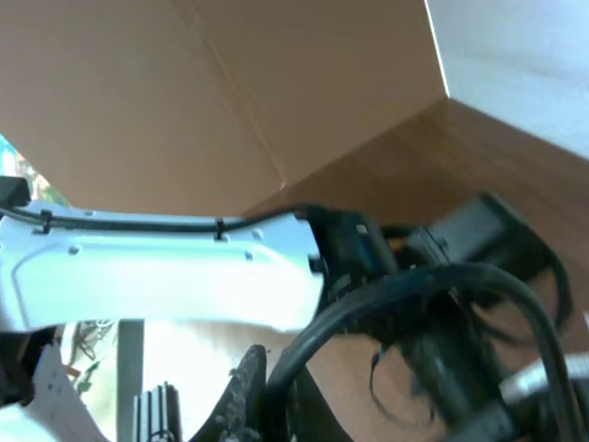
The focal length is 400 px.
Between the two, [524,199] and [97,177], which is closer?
[524,199]

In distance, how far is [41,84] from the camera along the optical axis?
662mm

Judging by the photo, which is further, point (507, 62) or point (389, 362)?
point (507, 62)

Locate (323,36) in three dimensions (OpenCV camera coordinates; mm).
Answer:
(55, -357, 770)

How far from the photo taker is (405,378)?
49.7cm

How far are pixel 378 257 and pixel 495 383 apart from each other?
10.5 cm

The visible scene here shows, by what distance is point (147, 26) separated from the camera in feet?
2.197

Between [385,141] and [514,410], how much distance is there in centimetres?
71.8

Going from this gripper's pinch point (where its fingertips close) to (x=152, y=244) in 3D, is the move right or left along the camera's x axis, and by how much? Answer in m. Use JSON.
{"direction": "left", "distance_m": 0.073}

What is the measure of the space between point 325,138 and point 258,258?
0.698 meters

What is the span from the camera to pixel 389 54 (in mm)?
831

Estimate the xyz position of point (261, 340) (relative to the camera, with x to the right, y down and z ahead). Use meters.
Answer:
(-0.052, 0.190, 0.631)

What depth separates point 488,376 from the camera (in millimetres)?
250

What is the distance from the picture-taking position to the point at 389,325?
0.249 meters

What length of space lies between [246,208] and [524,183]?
55.2 centimetres

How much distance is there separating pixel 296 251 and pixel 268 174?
2.205ft

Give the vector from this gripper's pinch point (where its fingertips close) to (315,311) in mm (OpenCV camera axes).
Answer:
(16, 17, 136)

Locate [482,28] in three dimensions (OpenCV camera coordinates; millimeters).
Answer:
(320, -327, 687)

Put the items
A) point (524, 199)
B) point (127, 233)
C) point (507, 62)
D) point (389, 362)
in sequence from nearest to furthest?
point (127, 233)
point (389, 362)
point (524, 199)
point (507, 62)

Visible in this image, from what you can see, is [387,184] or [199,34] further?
[387,184]

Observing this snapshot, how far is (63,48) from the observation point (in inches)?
25.46

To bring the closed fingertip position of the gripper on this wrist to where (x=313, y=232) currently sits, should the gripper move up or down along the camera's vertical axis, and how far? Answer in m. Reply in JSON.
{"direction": "up", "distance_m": 0.027}

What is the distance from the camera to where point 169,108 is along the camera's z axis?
2.464 ft

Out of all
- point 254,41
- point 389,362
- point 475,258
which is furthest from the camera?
point 254,41

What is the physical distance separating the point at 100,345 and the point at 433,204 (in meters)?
1.932

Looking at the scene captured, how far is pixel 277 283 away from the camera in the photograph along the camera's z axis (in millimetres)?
224

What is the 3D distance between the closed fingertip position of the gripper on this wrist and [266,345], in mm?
550
